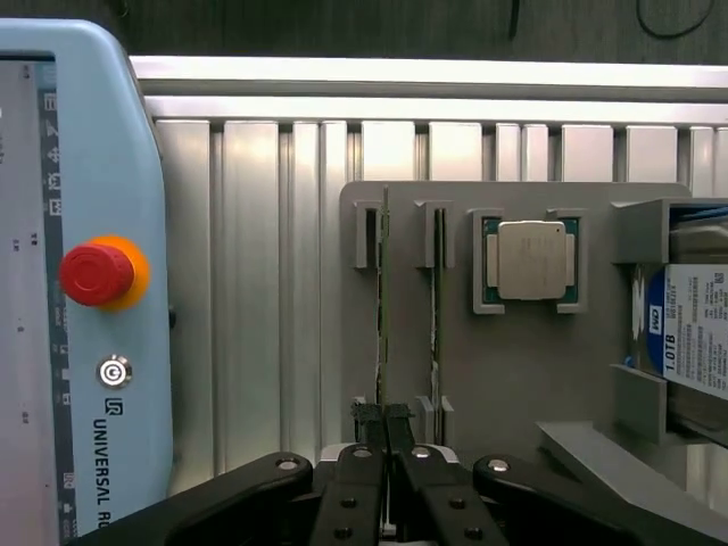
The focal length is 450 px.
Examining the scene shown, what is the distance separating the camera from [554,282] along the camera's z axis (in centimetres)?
24.6

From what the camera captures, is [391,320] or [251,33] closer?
[391,320]

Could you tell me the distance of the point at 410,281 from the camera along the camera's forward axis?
25.7 centimetres

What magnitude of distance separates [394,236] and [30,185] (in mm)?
189

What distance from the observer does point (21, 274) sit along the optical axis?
224mm

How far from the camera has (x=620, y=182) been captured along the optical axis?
0.262 metres

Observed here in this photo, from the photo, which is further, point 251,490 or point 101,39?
point 101,39

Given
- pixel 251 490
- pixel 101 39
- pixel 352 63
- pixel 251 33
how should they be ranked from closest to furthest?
1. pixel 251 490
2. pixel 101 39
3. pixel 352 63
4. pixel 251 33

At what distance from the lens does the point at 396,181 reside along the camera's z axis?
0.257 metres

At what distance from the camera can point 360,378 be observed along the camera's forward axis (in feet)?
0.849

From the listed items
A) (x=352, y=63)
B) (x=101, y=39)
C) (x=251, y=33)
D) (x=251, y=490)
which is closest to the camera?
(x=251, y=490)

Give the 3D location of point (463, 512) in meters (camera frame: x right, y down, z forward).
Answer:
(0.018, 0.042, 0.080)

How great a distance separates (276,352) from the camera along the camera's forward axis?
0.264m

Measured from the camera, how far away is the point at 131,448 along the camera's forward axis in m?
0.227

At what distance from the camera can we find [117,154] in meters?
0.218

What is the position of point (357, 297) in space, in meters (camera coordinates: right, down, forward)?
(-0.003, 0.011, 0.258)

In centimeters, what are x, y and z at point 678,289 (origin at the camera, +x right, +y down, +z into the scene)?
(15.7, 0.6, 22.0)

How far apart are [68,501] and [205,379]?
0.294 feet

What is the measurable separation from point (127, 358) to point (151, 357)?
1.1 centimetres

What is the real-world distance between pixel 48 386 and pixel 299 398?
131mm

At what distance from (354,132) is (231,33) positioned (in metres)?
1.019

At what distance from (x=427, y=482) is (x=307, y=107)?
225 millimetres

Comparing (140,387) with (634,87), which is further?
(634,87)
